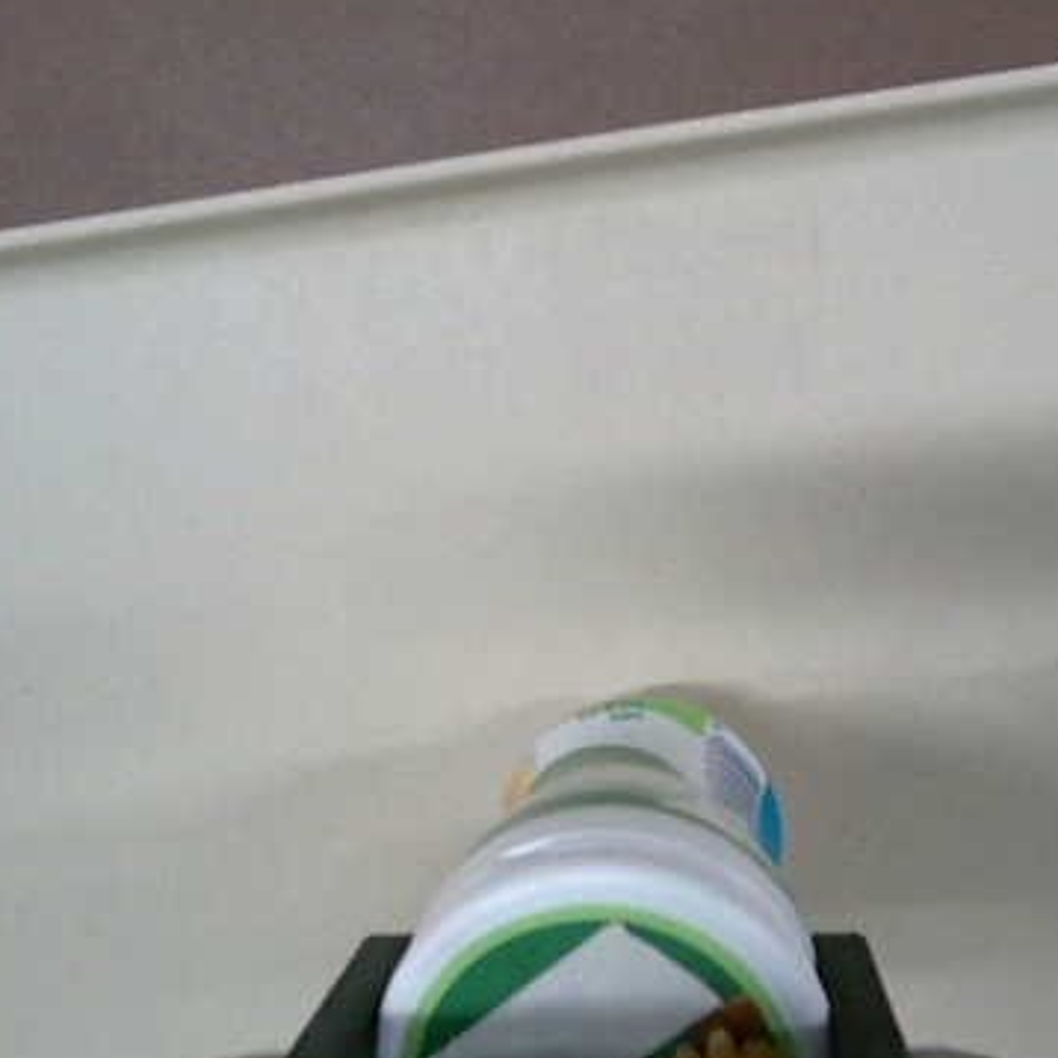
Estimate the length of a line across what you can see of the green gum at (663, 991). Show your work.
Real size ≈ 4.9 cm
Edge pixels: (385, 991), (826, 991)
Size in the image = 826 - 385 = 441 px
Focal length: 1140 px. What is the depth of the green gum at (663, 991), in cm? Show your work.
Distance = focal length × real size / size in the image = 1140 × 4.9 / 441 = 12.7 cm
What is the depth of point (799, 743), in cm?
22.6
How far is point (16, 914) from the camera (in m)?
0.241
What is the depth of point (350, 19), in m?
0.203
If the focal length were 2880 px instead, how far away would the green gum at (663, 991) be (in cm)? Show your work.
Distance = focal length × real size / size in the image = 2880 × 4.9 / 441 = 32.0 cm
